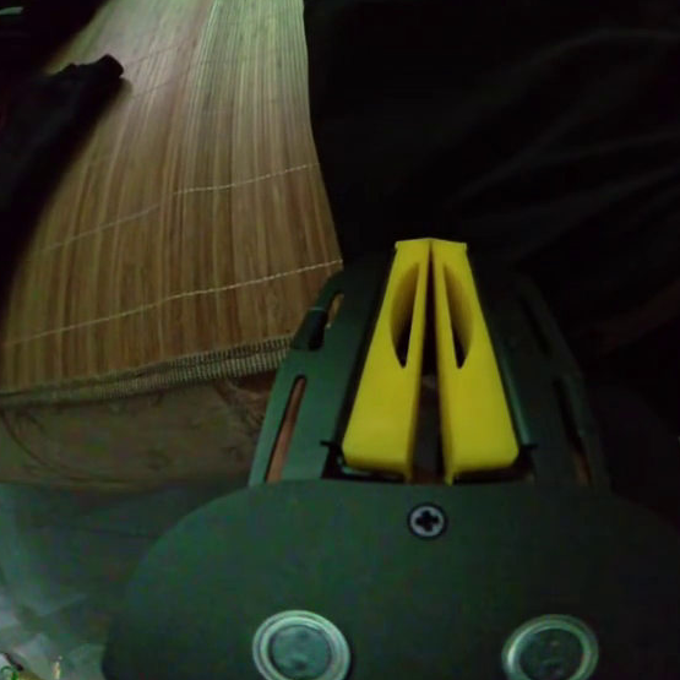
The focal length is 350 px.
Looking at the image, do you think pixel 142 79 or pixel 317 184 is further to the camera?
pixel 142 79

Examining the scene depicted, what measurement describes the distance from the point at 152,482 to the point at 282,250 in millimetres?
197

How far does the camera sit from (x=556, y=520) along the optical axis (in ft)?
0.16

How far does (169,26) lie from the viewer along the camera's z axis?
12.84 inches

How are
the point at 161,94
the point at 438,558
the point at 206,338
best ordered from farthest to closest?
the point at 161,94, the point at 206,338, the point at 438,558

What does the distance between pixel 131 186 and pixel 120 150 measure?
6.2cm

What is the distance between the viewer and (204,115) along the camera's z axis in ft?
0.89

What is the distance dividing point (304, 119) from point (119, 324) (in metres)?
0.22

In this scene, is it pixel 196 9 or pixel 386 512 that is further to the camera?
pixel 196 9

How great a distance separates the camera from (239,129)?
0.26 metres

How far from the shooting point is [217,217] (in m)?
0.25

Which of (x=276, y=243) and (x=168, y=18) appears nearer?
(x=276, y=243)

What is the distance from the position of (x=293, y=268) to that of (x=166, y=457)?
16.6cm

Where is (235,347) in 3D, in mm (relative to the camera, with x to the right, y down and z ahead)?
(-68, 7, 228)

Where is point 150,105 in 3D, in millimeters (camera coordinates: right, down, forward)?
(-219, -225, 291)

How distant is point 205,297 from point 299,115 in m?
0.17

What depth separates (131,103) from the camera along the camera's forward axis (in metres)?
0.30

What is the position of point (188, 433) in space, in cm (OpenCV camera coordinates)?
(-10.8, 6.9, 24.1)

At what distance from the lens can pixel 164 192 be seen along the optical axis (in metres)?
0.26

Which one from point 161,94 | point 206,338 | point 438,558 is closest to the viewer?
point 438,558

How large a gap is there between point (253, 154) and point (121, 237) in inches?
5.22

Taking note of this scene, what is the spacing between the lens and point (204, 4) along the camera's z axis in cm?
32.5

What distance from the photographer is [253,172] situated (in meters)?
0.25
